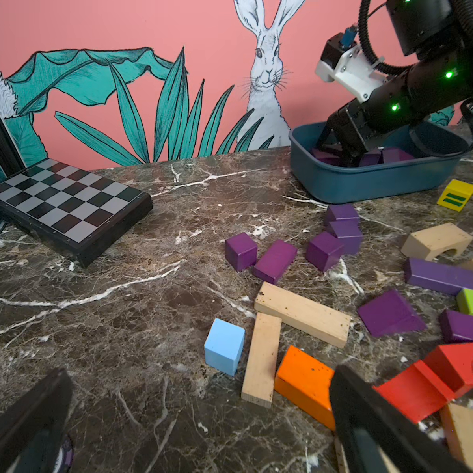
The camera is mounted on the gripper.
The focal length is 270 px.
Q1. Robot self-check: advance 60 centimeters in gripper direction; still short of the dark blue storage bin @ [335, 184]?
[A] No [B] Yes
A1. [A]

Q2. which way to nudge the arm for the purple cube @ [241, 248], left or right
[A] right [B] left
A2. [A]

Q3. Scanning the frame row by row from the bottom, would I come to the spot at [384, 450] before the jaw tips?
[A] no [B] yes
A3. [B]

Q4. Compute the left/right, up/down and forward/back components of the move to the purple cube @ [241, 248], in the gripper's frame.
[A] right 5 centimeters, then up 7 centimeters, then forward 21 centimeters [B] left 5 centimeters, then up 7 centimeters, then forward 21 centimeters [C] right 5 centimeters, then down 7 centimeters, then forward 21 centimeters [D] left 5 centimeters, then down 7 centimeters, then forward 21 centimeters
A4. [C]

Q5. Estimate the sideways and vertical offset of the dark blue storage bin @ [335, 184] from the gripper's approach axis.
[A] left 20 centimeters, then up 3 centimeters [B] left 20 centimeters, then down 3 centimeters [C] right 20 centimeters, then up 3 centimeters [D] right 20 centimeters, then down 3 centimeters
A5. [D]

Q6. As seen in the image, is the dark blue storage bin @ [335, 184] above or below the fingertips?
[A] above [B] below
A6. [A]

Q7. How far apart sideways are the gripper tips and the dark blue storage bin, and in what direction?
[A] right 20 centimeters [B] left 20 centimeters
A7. [A]

